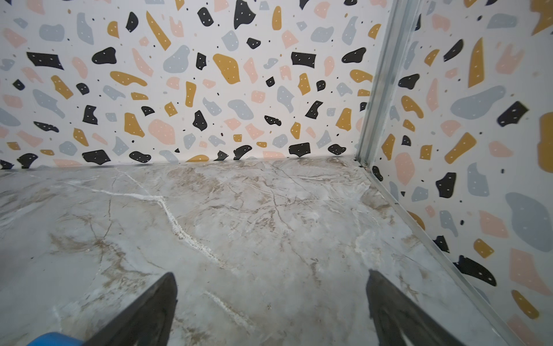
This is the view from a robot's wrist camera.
Q1. What depth would a depth sensor at the camera report for the point at (469,213)? I need it in inches.
A1. 11.2 inches

Q2. How much more remote from the camera is the point at (232,233) than the point at (347,331)? I need it in inches.
A2. 3.8 inches

Q3. What's the camera's distance to the point at (297,180)? I need it in inches.
A3. 15.6 inches

